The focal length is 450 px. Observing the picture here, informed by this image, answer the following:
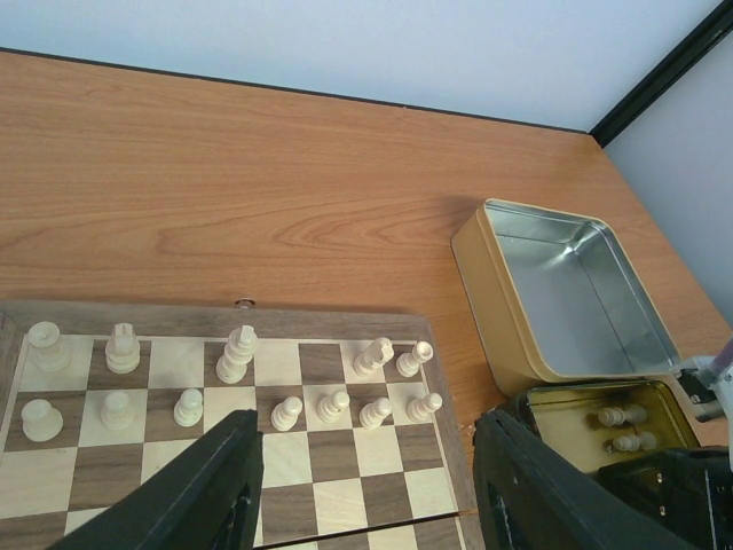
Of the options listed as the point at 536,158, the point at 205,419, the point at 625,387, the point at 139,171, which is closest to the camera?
the point at 205,419

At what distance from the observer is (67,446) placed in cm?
22.5

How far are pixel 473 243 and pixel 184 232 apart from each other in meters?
0.26

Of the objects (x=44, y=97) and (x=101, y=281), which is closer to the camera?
(x=101, y=281)

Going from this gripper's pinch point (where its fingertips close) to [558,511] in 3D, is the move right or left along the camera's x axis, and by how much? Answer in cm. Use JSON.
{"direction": "right", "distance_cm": 2.3}

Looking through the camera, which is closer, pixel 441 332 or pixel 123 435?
pixel 123 435

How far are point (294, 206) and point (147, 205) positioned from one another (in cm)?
12.2

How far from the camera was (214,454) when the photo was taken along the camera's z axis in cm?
7.0

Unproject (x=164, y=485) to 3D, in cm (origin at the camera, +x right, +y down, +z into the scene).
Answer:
(-2.7, 2.9, 6.1)

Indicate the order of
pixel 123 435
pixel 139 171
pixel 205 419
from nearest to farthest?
1. pixel 123 435
2. pixel 205 419
3. pixel 139 171

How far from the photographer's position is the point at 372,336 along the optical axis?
334 millimetres

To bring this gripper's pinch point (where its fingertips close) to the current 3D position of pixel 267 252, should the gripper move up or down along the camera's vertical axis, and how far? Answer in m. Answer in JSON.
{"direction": "up", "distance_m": 0.054}

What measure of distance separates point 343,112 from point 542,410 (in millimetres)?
373

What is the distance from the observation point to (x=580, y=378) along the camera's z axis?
0.35 metres

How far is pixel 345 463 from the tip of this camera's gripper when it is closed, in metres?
0.20

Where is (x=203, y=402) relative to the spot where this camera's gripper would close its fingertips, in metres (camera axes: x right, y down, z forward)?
(-0.095, 0.039, 0.167)

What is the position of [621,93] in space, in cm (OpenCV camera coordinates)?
(42.8, -30.2, 73.3)

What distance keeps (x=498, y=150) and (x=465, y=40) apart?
145 mm

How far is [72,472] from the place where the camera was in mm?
220

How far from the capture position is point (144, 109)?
399mm

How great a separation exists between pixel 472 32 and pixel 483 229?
0.28 metres

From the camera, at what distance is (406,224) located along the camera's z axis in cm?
45.3

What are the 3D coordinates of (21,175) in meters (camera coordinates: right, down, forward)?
(-0.247, -0.072, 0.320)

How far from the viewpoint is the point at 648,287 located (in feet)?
1.87

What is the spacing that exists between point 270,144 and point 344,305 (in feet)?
0.60

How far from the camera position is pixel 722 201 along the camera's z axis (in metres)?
0.65

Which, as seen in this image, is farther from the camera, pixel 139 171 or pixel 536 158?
pixel 536 158
